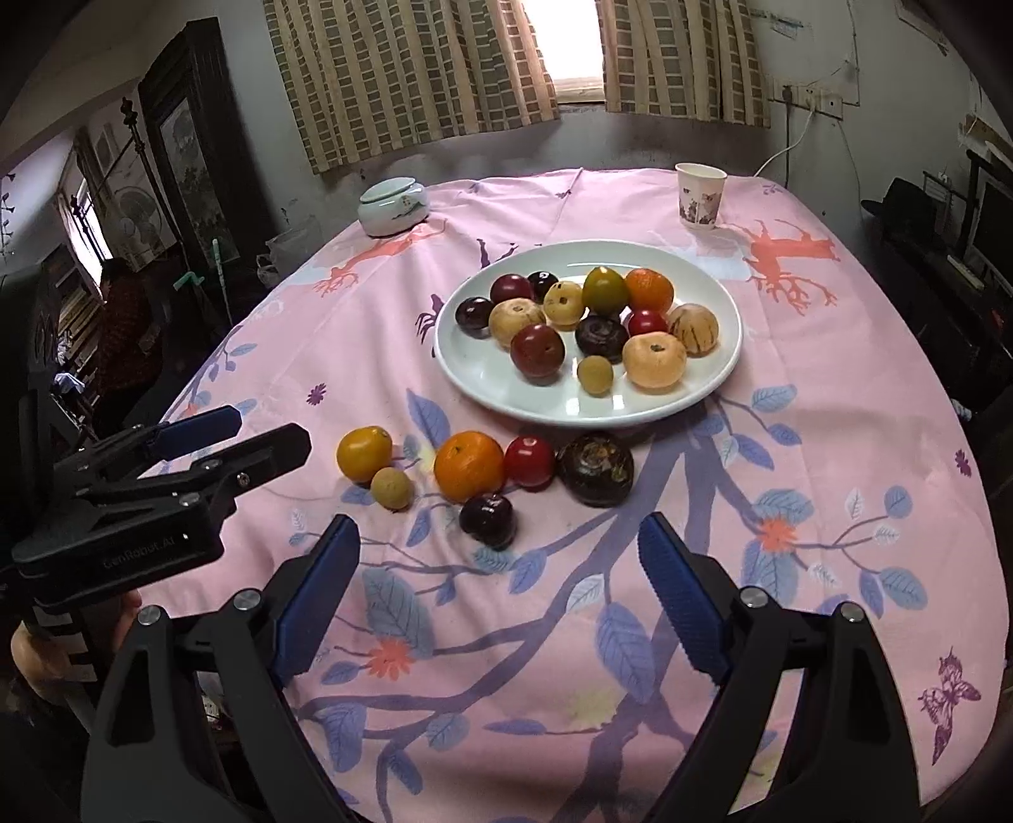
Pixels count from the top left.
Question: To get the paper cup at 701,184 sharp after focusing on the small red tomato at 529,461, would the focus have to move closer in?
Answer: No

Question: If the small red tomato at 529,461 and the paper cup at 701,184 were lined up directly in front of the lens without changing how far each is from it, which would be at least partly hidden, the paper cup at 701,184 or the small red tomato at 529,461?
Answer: The paper cup

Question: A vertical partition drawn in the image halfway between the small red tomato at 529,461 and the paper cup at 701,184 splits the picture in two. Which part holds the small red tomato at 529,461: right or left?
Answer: Left

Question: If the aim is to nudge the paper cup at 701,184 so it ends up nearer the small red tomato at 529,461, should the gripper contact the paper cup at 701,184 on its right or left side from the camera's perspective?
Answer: Right

